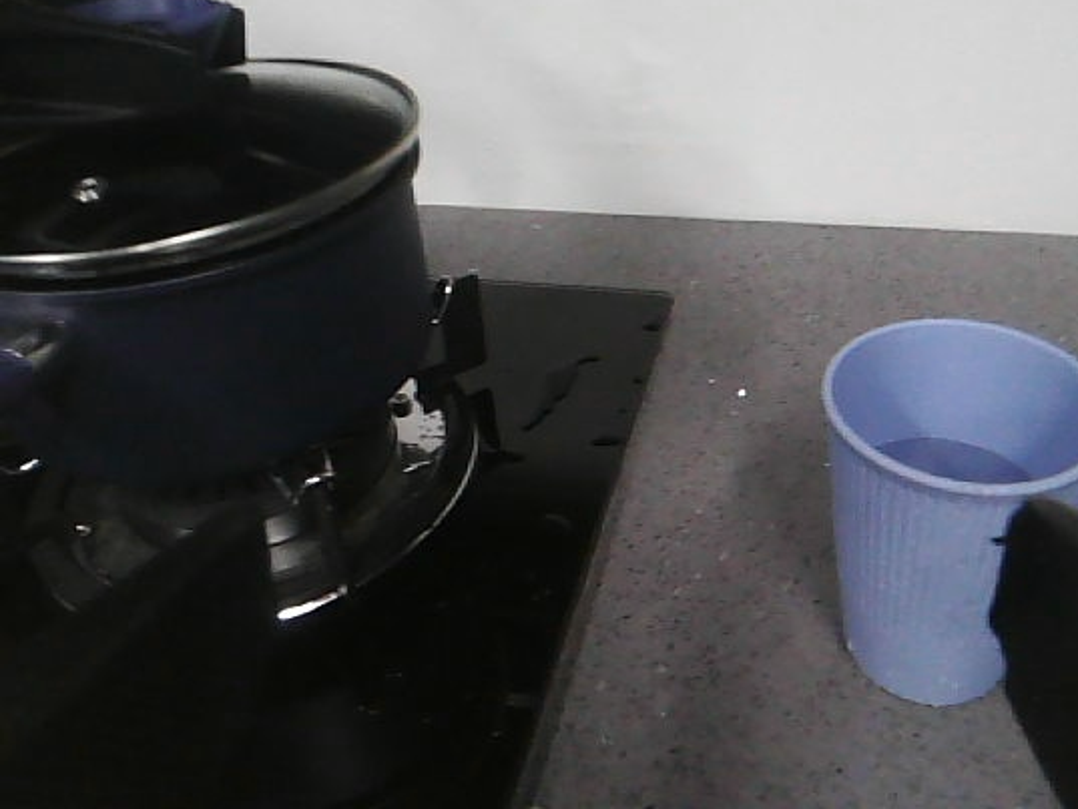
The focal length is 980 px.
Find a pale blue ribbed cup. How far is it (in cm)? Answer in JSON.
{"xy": [960, 418], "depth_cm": 33.8}
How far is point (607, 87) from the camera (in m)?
0.600
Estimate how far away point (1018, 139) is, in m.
0.580
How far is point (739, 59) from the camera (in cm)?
57.9
